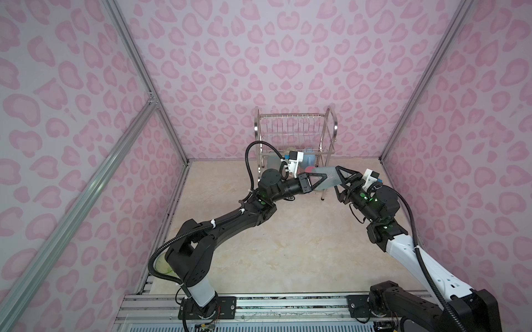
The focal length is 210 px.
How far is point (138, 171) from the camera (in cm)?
87.1
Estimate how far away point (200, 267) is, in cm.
45.9
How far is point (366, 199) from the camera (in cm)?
65.0
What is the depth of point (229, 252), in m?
0.884
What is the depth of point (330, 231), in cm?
94.5
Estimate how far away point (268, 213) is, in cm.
62.6
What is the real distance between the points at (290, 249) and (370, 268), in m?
0.331
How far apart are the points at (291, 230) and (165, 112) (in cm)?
82.4
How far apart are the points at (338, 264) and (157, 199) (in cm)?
88.3
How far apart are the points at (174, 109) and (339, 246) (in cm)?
100.2
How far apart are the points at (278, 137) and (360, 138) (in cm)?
45.9
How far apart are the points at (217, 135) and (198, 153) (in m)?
0.201
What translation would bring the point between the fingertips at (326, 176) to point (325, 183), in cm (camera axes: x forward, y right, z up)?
-0.2, -0.2, -2.3
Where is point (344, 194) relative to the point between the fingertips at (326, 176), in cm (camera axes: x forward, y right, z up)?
0.0, 6.1, -6.0
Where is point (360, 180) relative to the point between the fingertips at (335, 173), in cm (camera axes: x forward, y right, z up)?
-8.1, 5.6, -2.3
